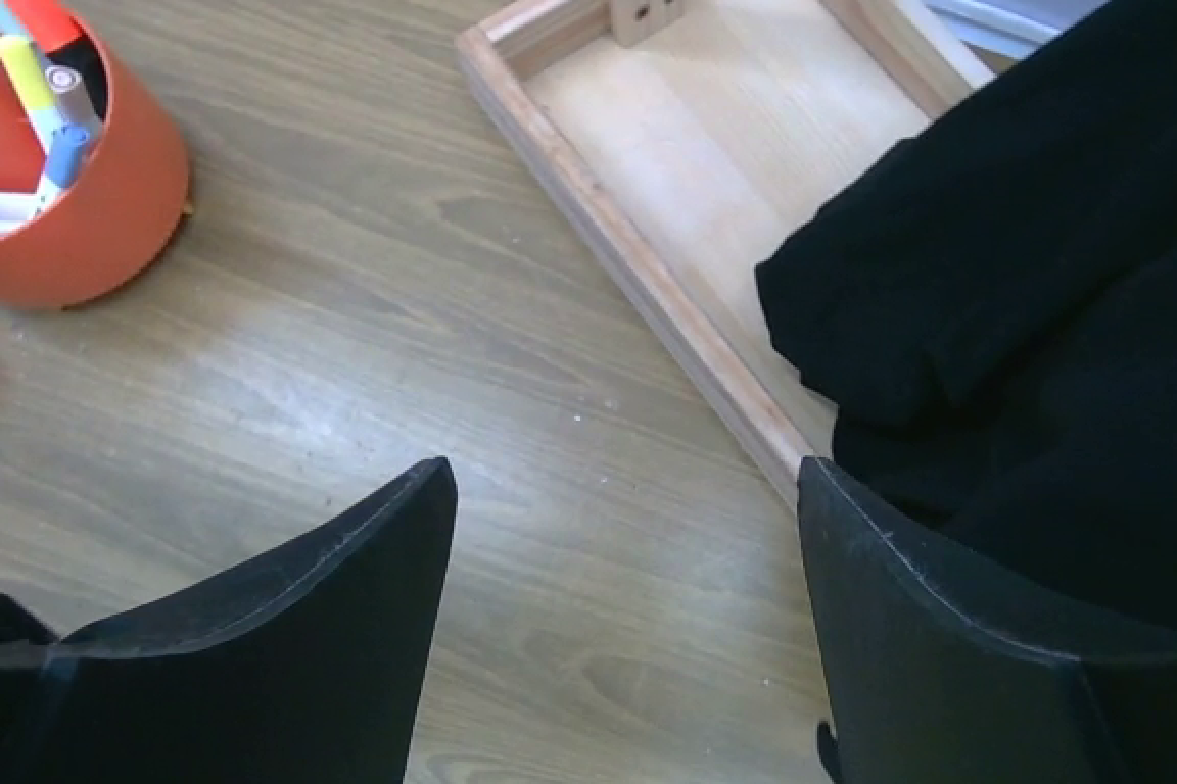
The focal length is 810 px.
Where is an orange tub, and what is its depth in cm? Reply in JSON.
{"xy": [111, 223], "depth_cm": 40.6}
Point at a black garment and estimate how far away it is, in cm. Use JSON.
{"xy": [1043, 311], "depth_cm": 27.5}
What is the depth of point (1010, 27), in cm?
53.3
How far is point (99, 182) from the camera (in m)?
0.388
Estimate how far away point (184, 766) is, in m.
0.065
